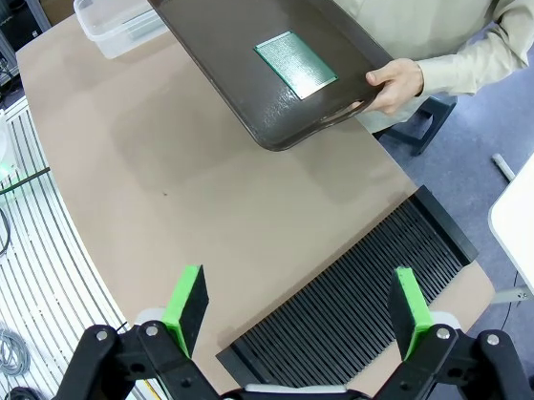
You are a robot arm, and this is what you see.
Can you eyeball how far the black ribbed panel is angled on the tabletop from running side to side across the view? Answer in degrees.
37 deg

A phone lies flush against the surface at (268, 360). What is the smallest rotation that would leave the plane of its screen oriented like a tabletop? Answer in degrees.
2 deg

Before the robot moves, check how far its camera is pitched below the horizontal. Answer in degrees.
73 deg

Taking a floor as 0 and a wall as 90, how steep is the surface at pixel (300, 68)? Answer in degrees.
4 deg

